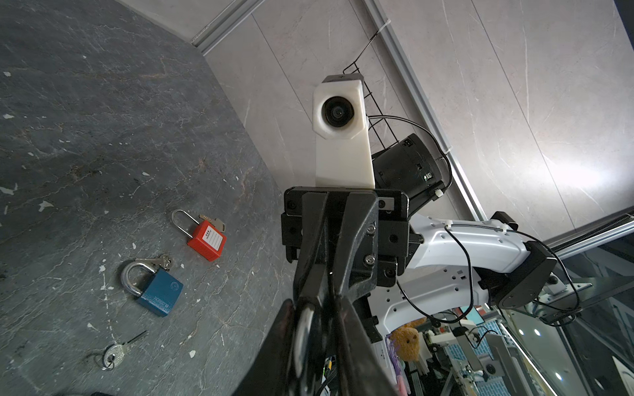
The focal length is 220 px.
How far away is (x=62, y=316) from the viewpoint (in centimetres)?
18.3

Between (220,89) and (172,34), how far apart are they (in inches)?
6.08

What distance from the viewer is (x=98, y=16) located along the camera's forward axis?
36.7 cm

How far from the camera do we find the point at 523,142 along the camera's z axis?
0.60 meters

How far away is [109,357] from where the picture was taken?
0.642 ft

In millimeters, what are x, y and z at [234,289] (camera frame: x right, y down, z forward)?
(-131, 152, 353)

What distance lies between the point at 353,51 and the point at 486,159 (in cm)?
47.5

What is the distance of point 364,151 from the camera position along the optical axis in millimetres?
161

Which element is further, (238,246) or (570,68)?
(570,68)

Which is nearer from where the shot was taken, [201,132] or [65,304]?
[65,304]

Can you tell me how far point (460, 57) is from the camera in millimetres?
593

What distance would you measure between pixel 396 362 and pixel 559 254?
1.825 feet

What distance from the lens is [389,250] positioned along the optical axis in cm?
17.3

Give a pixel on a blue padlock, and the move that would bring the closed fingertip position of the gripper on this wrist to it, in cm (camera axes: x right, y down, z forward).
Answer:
(159, 293), offset (-17.2, 5.8, 14.9)

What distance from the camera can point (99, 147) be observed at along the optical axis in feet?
0.89

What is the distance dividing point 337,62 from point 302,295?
68.9 centimetres

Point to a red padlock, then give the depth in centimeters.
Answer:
(206,240), 32.5 centimeters

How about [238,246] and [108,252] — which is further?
[238,246]

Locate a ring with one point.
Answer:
(106, 368)

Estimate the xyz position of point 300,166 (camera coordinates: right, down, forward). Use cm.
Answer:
(-5.4, -6.6, 73.2)
